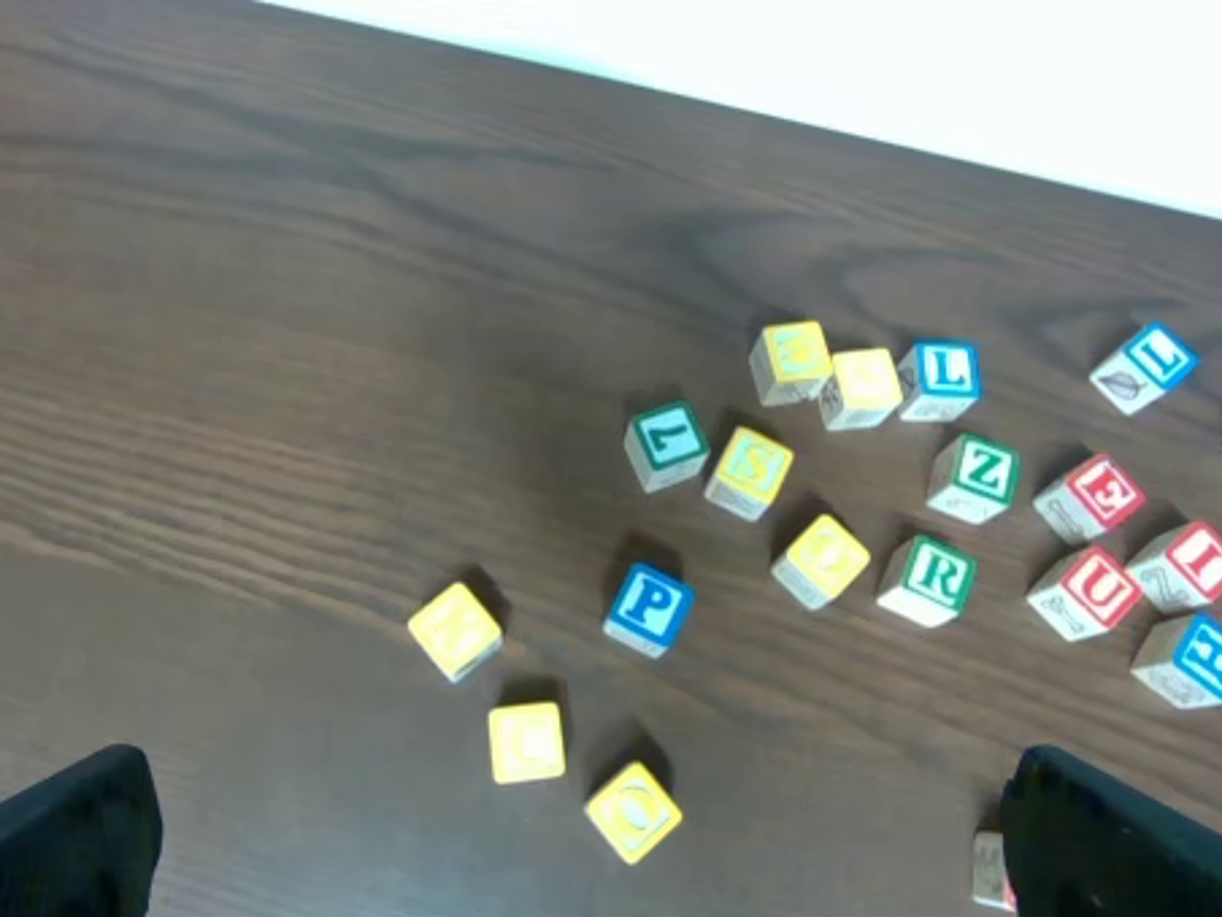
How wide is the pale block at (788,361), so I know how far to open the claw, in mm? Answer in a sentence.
The real-world width of the pale block at (788,361) is close to 38 mm.
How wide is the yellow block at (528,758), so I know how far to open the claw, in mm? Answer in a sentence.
The real-world width of the yellow block at (528,758) is close to 28 mm.
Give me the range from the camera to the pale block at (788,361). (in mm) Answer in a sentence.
Measured from the camera, the pale block at (788,361) is 437 mm away.
